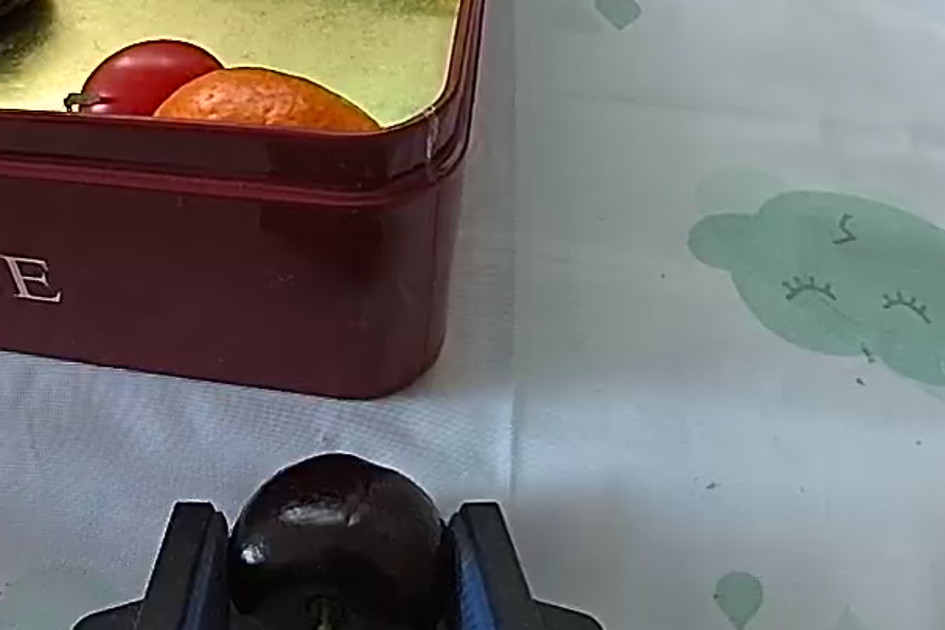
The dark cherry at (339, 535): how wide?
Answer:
approximately 1.8 cm
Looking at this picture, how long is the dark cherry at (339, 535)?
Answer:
approximately 2.7 cm
